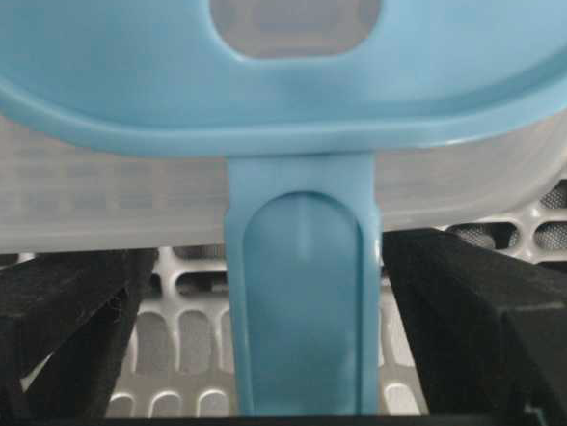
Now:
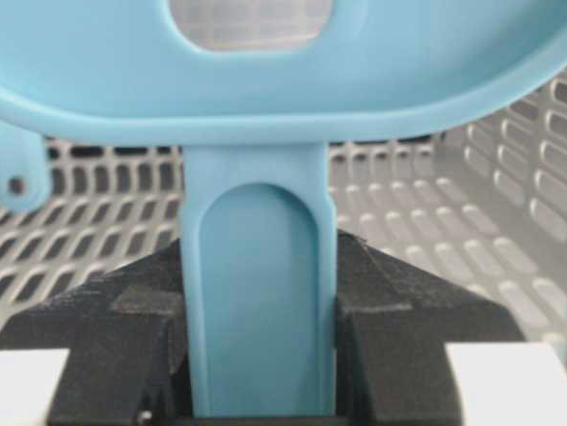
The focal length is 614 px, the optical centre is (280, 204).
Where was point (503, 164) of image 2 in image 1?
out of view
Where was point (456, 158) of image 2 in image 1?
out of view
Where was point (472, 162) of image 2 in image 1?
out of view
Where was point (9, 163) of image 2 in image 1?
out of view
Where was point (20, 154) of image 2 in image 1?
out of view
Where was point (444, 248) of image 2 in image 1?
out of view
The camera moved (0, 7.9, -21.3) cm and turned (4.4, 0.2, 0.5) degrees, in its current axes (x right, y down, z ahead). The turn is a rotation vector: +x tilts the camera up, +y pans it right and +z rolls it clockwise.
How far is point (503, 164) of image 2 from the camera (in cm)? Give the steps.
Match in image 1: out of view, so can't triangulate
Estimated depth ≈ 34.8 cm
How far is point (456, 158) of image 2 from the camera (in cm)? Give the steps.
Match in image 1: out of view, so can't triangulate
Estimated depth ≈ 39.8 cm
